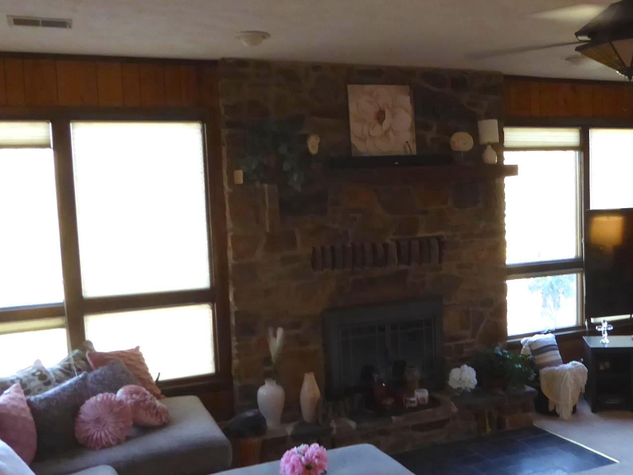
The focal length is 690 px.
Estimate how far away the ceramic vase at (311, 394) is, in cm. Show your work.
Endpoints: (310, 372), (310, 423)
Actual size ≈ 31.3 cm
Apparent size = 423 - 372 = 51 px
Depth = focal length × actual size / apparent size = 690 × 31.3 / 51 = 423.5 cm
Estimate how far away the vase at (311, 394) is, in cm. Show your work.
Endpoints: (310, 372), (310, 423)
Actual size ≈ 31.4 cm
Apparent size = 423 - 372 = 51 px
Depth = focal length × actual size / apparent size = 690 × 31.4 / 51 = 424.8 cm
